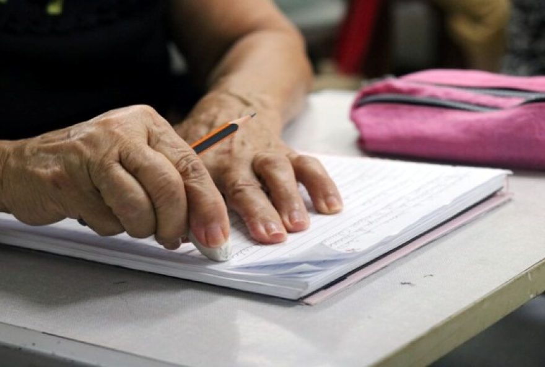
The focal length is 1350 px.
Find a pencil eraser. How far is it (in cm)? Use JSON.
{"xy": [212, 252], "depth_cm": 97.0}
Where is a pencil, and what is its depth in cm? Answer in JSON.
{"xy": [218, 134], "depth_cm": 106.8}
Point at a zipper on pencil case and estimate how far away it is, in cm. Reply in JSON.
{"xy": [423, 101], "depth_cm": 127.6}
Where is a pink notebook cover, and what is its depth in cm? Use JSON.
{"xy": [409, 248], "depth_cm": 101.2}
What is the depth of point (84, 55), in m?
1.351
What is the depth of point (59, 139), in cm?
100.9
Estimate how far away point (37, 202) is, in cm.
101.2
